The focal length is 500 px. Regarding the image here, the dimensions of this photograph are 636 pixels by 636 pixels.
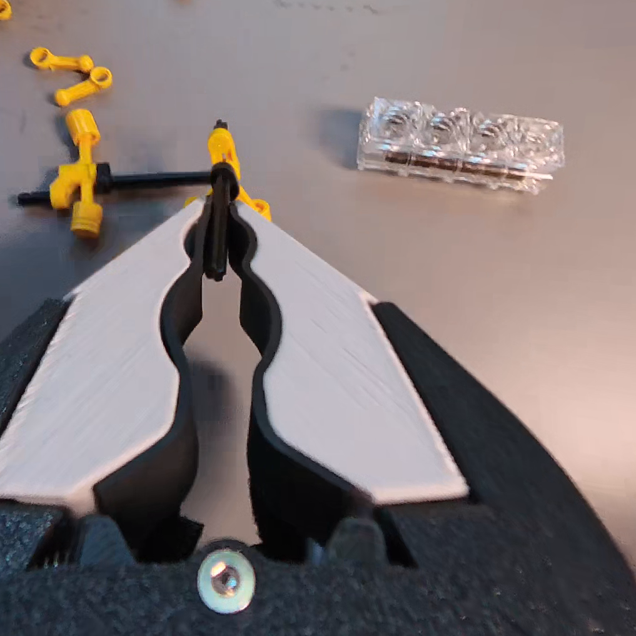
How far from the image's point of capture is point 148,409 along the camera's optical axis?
74 millimetres

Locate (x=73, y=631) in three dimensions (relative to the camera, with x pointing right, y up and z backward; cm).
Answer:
(-2.4, -3.0, -4.8)

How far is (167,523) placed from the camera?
15.3cm

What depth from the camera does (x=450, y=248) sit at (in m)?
0.188

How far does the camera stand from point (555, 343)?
0.190 m

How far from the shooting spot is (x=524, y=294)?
0.628 feet

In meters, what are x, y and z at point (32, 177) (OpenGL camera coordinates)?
(-0.102, 0.050, -0.159)

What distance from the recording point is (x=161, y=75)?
6.92 inches

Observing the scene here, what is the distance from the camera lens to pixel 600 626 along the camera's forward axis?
0.063 meters

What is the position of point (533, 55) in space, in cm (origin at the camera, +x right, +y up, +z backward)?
(8.3, 10.7, -21.0)

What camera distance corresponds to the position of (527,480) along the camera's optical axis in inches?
2.96

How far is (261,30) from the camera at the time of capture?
18.8 cm
